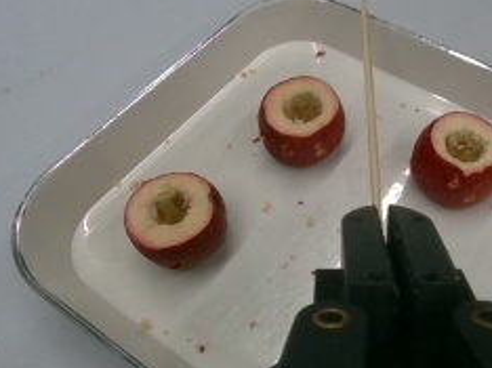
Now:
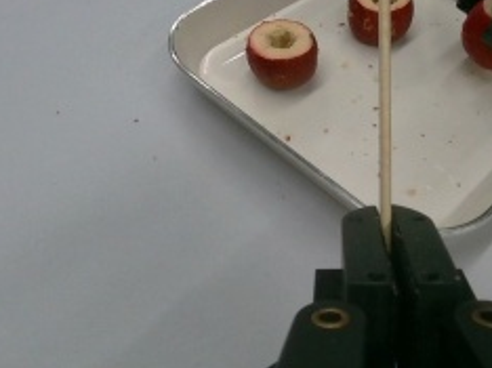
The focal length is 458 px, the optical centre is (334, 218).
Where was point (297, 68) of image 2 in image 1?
[197, 248]
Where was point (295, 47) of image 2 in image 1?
[190, 219]
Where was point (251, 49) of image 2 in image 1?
[130, 233]
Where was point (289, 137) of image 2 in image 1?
[203, 347]
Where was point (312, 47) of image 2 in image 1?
[213, 213]
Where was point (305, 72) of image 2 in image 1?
[211, 244]
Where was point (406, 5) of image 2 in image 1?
[334, 117]
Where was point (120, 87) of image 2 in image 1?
out of view
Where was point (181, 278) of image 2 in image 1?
out of view
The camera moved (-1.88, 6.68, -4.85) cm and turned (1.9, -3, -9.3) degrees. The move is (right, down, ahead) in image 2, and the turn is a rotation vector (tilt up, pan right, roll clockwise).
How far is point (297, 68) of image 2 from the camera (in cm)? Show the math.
Same point in image 1: (197, 248)
Lens distortion: small
With the camera's turn undone = (197, 248) rotated by (-1.9, 3, 9.3) degrees = (218, 242)
Parallax in y = 242 - 68 = 174 px
Pixels from centre = 242 - 218 = 24 px
Depth = (focal length * move down - pixels from centre * move ahead) / parallax = (458 * 6.68 - 24 * (-4.85)) / 174 = (3059.44 - (-116.4)) / 174 = 3175.84 / 174 = 18.3 cm
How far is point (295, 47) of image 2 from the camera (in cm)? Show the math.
Same point in image 1: (190, 219)
Lens distortion: small
With the camera's turn undone = (190, 219) rotated by (-1.9, 3, 9.3) degrees = (216, 213)
Parallax in y = 213 - 47 = 166 px
Pixels from centre = 213 - 218 = -5 px
Depth = (focal length * move down - pixels from centre * move ahead) / parallax = (458 * 6.68 - (-5) * (-4.85)) / 166 = (3059.44 - 24.25) / 166 = 3035.19 / 166 = 18.3 cm
